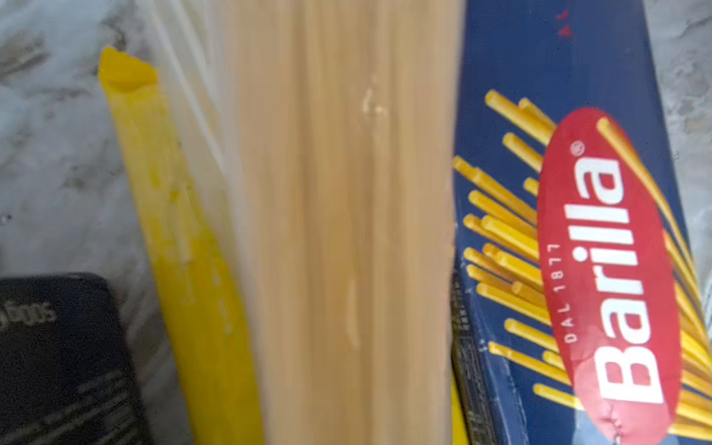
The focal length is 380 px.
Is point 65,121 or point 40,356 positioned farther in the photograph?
point 65,121

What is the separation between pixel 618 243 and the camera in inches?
3.61

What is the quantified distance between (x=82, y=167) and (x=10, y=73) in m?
0.04

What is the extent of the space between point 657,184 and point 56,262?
0.18 meters

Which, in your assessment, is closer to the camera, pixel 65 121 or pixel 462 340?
pixel 462 340

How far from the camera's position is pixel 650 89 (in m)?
0.10

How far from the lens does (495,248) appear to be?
0.09 meters

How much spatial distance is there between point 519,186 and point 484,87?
0.082 ft

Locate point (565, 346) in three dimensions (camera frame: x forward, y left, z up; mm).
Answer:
(90, -53, -30)

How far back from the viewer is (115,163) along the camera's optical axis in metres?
0.13

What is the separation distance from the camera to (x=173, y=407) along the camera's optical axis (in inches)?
4.92

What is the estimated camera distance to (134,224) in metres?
0.13

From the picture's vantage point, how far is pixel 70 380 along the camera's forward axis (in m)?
0.10

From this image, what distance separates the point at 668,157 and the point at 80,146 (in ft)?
0.58

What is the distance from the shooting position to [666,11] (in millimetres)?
141

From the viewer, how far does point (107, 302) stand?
0.12 m

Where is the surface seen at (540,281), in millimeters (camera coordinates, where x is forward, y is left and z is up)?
(92, -47, -14)

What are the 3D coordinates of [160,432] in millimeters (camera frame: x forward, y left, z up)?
(124, 65, -67)

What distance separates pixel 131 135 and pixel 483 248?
4.01 inches

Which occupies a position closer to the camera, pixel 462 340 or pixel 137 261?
pixel 462 340

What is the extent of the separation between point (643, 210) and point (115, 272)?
159 mm
